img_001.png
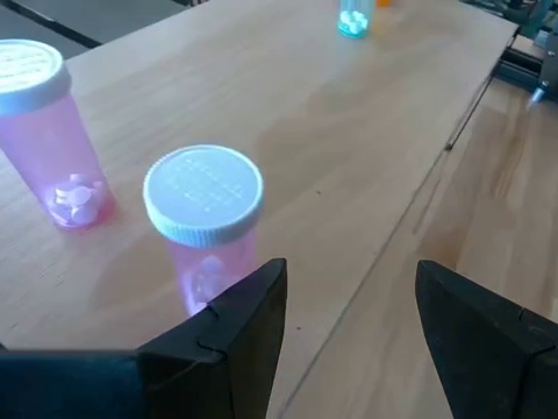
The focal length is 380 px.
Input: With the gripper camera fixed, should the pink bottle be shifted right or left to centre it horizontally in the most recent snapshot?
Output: Right.
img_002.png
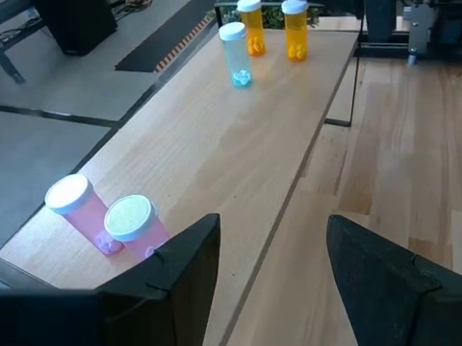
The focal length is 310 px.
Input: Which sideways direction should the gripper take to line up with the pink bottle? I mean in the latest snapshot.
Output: Left.
